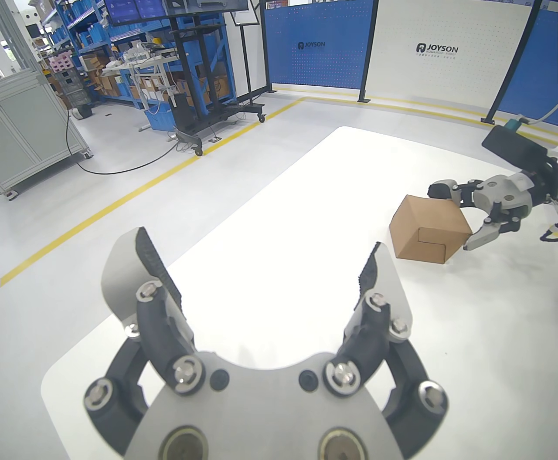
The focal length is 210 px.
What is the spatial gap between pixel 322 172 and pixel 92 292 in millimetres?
1291

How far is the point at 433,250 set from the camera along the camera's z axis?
328mm

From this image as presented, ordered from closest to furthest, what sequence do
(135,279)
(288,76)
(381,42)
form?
(135,279) < (381,42) < (288,76)

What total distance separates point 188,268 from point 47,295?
133.6cm

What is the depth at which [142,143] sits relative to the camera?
7.850 ft

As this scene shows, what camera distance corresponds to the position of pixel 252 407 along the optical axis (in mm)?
54

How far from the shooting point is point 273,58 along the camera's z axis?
301.1 cm

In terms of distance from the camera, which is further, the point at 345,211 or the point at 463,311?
the point at 345,211

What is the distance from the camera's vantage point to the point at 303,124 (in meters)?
2.340

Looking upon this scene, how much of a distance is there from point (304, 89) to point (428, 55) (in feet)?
5.298

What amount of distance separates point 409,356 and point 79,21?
547.3 cm

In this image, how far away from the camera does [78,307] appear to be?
101.5 centimetres

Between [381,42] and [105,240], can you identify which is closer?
[105,240]

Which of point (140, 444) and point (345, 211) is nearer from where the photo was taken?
point (140, 444)

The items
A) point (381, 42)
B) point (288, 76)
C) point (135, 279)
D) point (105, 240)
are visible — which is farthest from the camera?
point (288, 76)

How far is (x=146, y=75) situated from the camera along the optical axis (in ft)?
7.467

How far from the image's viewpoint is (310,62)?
2766 mm

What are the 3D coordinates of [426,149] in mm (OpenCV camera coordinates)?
(486, -258, 610)

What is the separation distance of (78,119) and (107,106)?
60.8 centimetres

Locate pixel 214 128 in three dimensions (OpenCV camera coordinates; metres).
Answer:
(-0.630, -1.278, 2.494)

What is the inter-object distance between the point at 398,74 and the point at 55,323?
370.6 centimetres

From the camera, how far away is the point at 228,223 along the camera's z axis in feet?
1.436

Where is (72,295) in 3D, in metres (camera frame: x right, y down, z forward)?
(-1.052, 0.333, 1.067)
